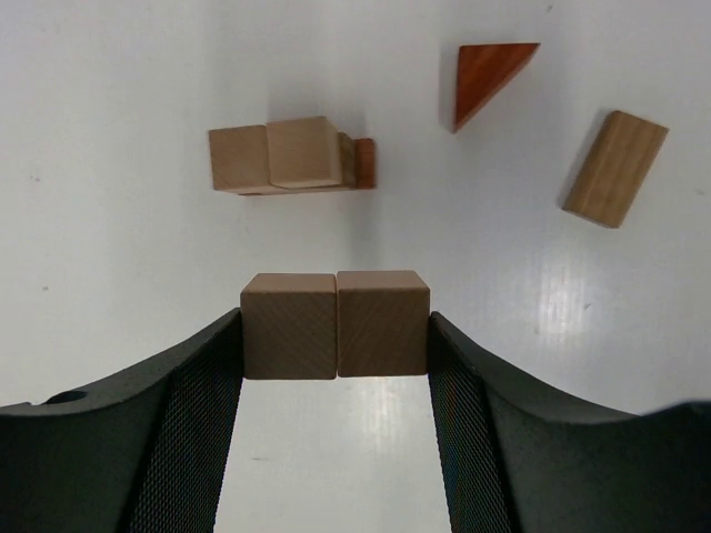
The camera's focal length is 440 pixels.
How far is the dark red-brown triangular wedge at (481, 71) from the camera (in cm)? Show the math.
Physical size ≈ 3.1 cm
Edge pixels: (459, 49), (499, 89)
Size in pixels = √((499 - 459)² + (89 - 49)²) = 57 px
Distance from the camera = focal length × physical size / size in pixels = 440 × 3.1 / 57 = 23.9 cm
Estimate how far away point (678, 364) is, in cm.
25.9
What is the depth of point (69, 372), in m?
0.33
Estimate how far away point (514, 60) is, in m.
0.23
